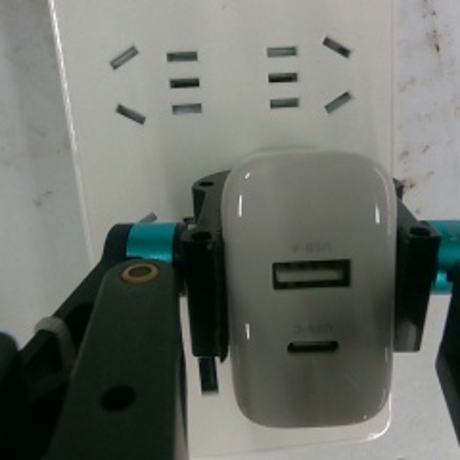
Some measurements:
If you scatter-plot the objects' pixel coordinates on matplotlib's default y-up axes without inverting them, which of the USB port seen at (326,273) or the white plug-in charger seen at (307,200) is plotted lower?
A: the white plug-in charger
B: the USB port
A
In OpenGL-style texture coordinates with v = 0 at the bottom of the image, which has the smaller v, the USB port seen at (326,273) or the white plug-in charger seen at (307,200)?
A: the USB port
B: the white plug-in charger
A
